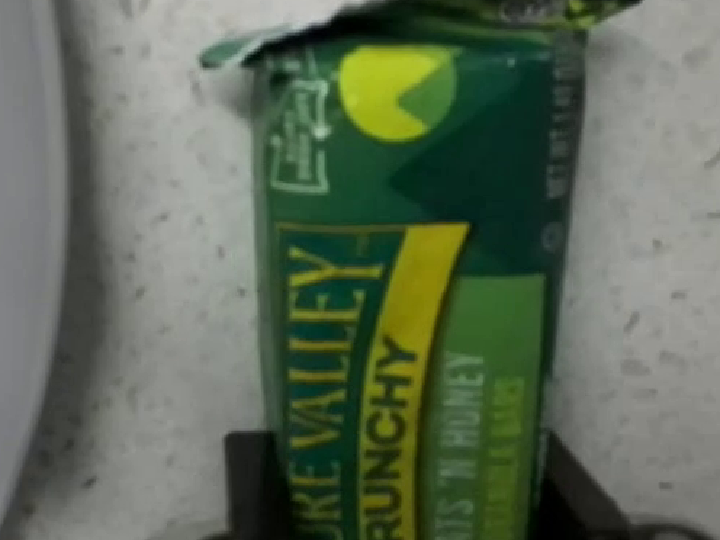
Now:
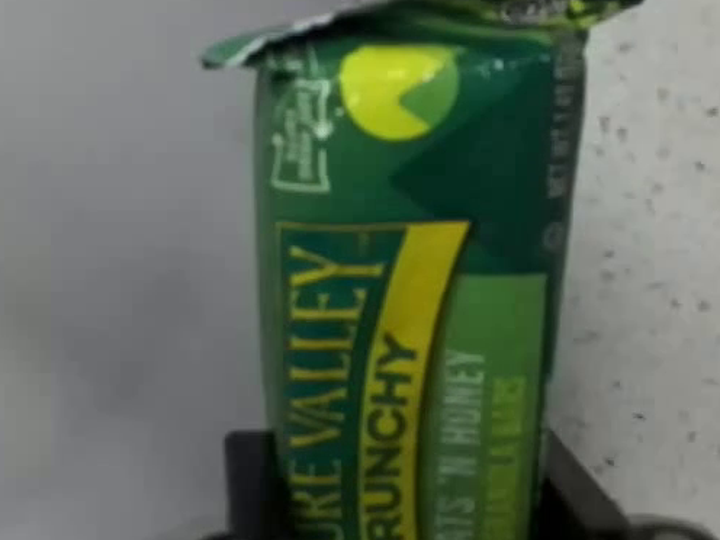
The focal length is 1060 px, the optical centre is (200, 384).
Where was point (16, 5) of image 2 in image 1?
out of view
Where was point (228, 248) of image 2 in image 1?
out of view
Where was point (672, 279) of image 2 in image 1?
hidden
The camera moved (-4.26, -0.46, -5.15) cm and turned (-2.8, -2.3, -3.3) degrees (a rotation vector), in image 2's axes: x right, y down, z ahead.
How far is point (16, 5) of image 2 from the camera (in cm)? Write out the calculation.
In image 1: out of view, so can't triangulate
Estimated depth ≈ 20.0 cm
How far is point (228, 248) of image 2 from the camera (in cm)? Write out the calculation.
In image 1: out of view, so can't triangulate
Estimated depth ≈ 21.3 cm
